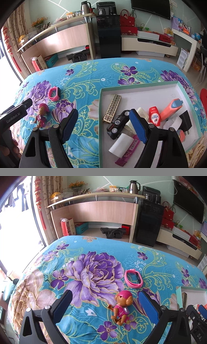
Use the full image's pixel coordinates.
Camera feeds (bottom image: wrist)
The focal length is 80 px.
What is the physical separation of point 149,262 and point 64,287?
30.6cm

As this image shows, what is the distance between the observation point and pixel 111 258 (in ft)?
0.931

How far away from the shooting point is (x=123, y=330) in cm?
13.4

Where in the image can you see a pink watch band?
[134, 278]

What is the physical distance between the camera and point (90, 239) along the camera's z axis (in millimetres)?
376

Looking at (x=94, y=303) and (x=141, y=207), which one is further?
(x=141, y=207)

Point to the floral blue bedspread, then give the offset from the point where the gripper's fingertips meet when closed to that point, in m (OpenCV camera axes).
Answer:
[90,256], offset (-0.053, -0.076, 0.164)

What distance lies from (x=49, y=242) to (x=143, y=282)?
155.9 centimetres

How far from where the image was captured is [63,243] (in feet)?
1.177

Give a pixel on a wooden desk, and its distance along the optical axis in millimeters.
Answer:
(101, 211), 1089 millimeters

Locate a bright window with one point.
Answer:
(17, 227)

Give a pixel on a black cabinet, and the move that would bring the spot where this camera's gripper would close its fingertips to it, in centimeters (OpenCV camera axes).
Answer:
(148, 223), offset (62.5, -64.9, 75.2)

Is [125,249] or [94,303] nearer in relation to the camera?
[94,303]

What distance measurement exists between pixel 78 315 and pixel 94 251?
234mm

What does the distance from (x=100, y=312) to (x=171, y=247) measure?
158.4cm

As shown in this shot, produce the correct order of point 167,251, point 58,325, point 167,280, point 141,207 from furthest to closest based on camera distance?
point 167,251 → point 141,207 → point 167,280 → point 58,325

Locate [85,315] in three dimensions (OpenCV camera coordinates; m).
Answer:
(-0.046, 0.113, 0.159)

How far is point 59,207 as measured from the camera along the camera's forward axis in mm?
963

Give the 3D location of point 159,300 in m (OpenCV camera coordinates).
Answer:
(0.159, 0.096, 0.177)

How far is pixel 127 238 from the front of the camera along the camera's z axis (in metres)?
1.179

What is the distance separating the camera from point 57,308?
64mm

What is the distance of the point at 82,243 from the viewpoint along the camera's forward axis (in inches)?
13.99
